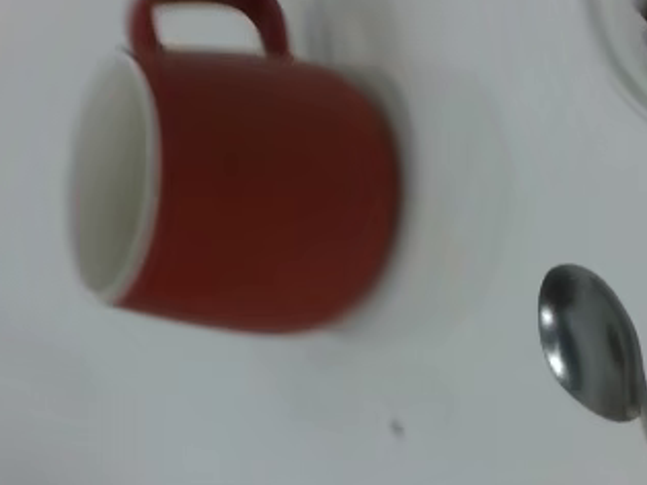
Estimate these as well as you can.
spoon pixel ... [592, 344]
red cup in frame ... yes
more remote of point [604, 356] and point [7, 159] ... point [7, 159]
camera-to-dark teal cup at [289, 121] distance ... dark teal cup not found
point [598, 309] or point [559, 97] farther away ... point [559, 97]
